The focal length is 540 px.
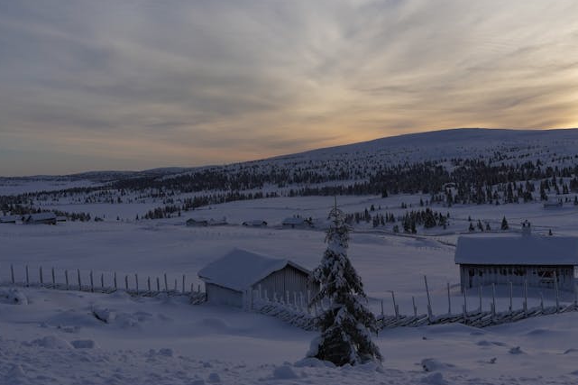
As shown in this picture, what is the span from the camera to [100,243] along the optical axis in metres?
61.2

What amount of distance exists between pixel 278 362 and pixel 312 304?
1.85 m

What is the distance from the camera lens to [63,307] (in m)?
25.5

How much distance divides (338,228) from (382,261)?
34288 mm

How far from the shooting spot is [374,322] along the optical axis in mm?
14224

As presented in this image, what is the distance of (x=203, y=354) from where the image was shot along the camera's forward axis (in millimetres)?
15674

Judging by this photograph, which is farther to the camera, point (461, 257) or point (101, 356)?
point (461, 257)

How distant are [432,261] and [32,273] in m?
32.2

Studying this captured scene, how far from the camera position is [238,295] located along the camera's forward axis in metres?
29.2

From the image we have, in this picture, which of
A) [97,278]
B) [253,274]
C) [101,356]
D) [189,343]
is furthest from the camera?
[97,278]

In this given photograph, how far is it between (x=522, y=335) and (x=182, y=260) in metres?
34.6

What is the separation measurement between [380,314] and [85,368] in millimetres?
19158

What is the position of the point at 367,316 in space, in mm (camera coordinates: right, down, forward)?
(2106, 3287, 14258)

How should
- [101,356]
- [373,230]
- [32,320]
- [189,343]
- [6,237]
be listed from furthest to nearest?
[373,230] > [6,237] > [32,320] > [189,343] > [101,356]

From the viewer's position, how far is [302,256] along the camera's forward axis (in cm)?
5175

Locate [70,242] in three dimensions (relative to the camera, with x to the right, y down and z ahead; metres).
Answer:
(-23.50, 5.55, 61.79)

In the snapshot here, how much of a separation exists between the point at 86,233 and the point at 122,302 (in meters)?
45.4

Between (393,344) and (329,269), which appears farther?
(393,344)

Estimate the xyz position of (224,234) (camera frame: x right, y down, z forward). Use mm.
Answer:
(-7837, 5312, 68415)

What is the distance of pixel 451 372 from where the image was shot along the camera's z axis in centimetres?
1117

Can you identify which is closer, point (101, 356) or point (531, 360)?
point (101, 356)

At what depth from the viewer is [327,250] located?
1508 cm

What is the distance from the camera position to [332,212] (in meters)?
15.2
